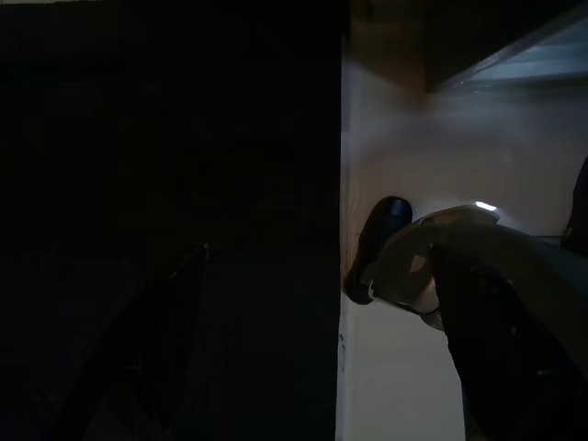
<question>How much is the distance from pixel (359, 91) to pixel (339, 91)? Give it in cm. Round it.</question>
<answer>3 cm</answer>
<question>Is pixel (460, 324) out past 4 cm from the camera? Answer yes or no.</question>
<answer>yes</answer>
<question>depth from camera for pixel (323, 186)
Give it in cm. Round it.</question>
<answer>61 cm</answer>
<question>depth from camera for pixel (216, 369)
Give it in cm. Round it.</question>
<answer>70 cm</answer>
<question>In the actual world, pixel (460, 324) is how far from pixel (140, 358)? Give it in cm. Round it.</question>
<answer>7 cm</answer>
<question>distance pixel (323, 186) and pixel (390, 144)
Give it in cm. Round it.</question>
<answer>12 cm</answer>
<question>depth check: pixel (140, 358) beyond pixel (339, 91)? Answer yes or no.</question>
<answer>no</answer>
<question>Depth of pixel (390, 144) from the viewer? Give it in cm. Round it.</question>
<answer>59 cm</answer>
